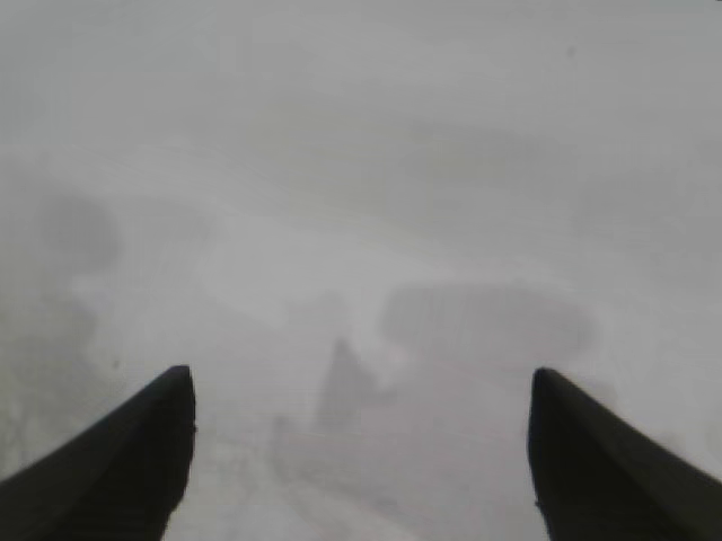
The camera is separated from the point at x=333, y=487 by 27.4 cm.
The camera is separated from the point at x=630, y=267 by 27.3 cm.
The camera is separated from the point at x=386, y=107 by 32.0 cm.
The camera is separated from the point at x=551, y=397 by 10.6 cm.
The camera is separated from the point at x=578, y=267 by 27.8 cm.
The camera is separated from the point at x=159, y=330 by 31.2 cm.
